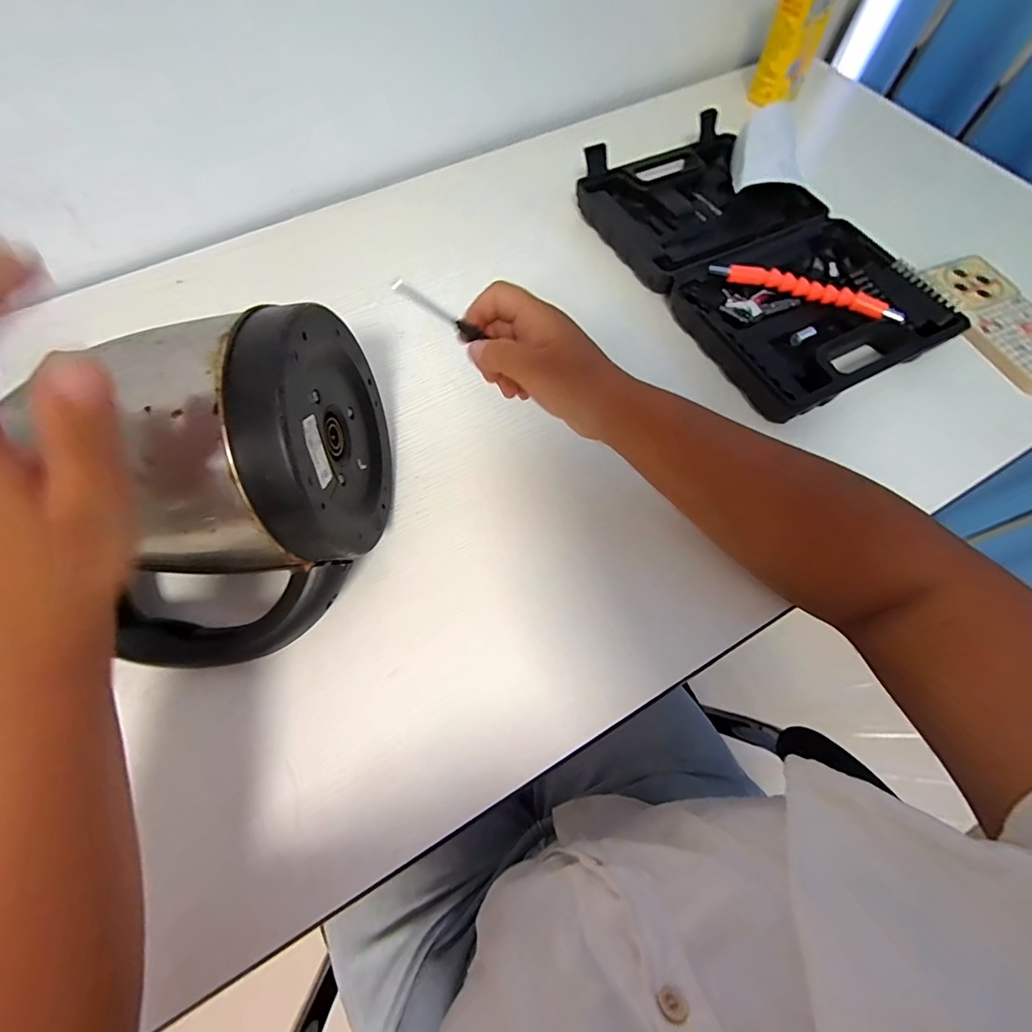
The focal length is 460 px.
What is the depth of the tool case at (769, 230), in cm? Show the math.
Edges: (598, 143), (846, 391)
Real span ≈ 34.7 cm
Span in pixels = √((846 - 598)² + (391 - 143)²) = 351 px
Depth = focal length × real span / span in pixels = 460 × 34.7 / 351 = 45.5 cm
